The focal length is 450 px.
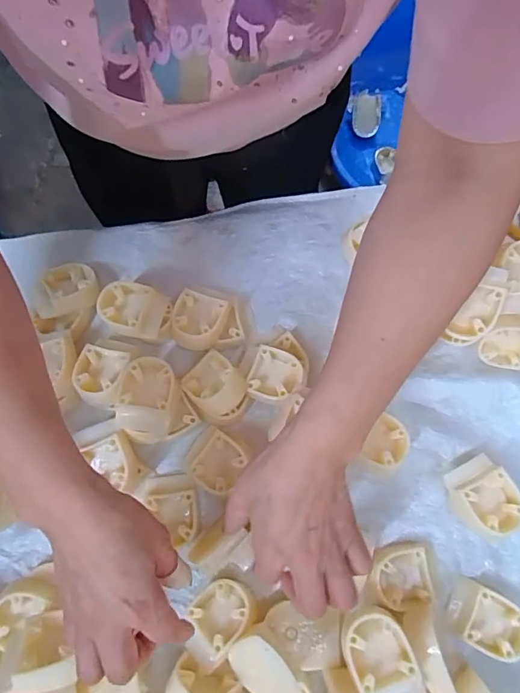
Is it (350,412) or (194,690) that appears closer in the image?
(350,412)

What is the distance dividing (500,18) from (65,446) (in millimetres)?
302

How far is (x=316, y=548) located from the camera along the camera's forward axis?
295 mm

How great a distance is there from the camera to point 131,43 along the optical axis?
228 mm

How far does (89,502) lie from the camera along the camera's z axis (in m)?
0.271

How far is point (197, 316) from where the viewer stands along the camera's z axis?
42.1 centimetres

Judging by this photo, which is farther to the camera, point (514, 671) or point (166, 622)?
point (514, 671)

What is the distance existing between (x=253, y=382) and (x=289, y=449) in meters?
0.123

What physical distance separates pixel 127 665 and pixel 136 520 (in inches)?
3.52

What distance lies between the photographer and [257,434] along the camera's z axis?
0.420 metres

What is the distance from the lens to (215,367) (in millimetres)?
412

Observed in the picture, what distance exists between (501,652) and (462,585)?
5.2cm

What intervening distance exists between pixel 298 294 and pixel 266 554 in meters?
0.257

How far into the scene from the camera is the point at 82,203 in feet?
2.129

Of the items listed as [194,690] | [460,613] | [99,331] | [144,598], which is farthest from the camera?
[99,331]

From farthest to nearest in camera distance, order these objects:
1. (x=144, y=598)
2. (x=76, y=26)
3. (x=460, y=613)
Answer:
(x=460, y=613) → (x=144, y=598) → (x=76, y=26)

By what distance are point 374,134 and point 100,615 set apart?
821mm

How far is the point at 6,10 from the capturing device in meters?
0.204

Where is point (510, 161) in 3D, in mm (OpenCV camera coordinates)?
(126, -93, 230)

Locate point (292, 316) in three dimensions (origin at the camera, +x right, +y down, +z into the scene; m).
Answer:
(0.033, -0.031, 0.457)

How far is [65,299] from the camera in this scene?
0.427 meters

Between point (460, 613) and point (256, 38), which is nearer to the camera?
point (256, 38)

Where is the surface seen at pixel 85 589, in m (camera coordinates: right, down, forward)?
(-0.105, 0.145, 0.272)
